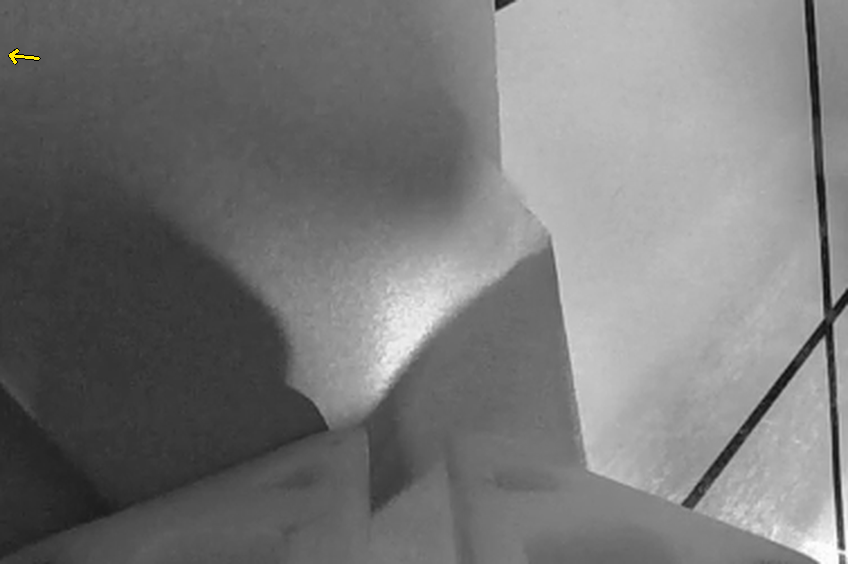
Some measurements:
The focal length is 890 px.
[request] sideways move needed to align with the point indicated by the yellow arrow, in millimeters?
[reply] left: 27 mm
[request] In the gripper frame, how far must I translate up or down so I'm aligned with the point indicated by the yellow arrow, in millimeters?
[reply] up: 51 mm
